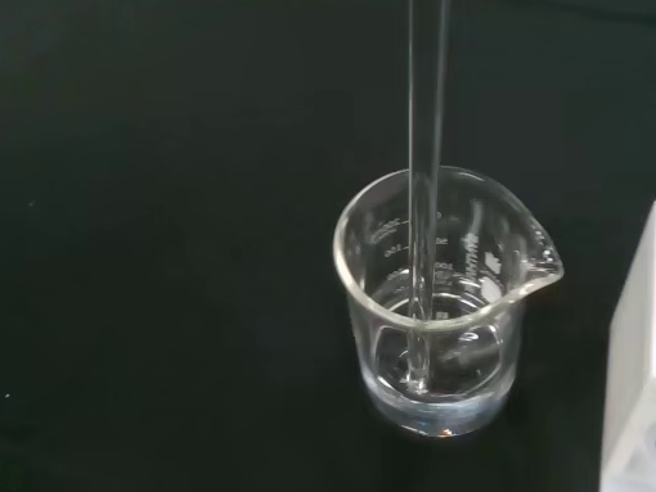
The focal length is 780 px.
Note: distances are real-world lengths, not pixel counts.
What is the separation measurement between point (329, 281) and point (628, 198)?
150 mm

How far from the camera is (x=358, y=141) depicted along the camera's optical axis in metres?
0.424

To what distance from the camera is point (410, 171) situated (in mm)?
285

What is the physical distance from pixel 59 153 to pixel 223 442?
206 mm

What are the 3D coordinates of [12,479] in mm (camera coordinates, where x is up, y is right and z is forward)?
(-97, -131, 329)

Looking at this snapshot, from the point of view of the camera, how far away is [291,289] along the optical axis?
0.372 metres

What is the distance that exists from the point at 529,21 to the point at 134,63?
24.0cm

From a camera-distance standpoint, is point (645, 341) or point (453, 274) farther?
point (453, 274)

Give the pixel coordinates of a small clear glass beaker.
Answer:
(440, 298)

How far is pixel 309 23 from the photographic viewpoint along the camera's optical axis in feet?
1.605

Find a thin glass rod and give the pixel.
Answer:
(427, 156)

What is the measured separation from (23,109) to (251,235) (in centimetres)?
17.8

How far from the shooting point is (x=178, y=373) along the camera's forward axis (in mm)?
351

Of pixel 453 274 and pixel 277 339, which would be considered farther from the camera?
pixel 277 339

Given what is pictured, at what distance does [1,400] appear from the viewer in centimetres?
35.2

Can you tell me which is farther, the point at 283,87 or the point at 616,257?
the point at 283,87

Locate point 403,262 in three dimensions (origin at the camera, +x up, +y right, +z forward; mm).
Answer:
(-7, 31, 324)

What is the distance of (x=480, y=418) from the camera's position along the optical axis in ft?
1.031

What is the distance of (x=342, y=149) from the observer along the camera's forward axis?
0.422 metres
